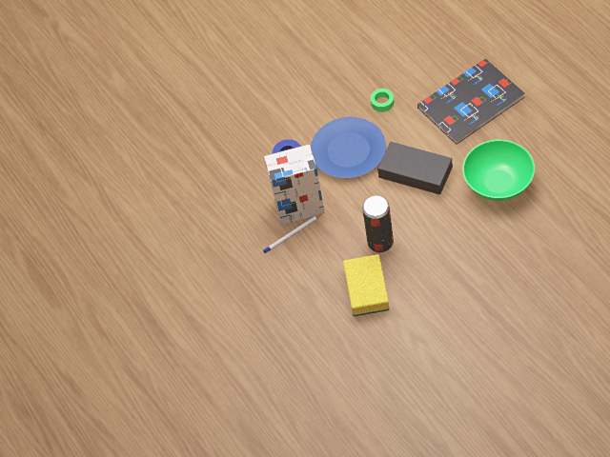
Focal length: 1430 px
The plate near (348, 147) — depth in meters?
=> 3.02
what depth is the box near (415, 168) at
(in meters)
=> 2.93
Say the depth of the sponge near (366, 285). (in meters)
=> 2.79
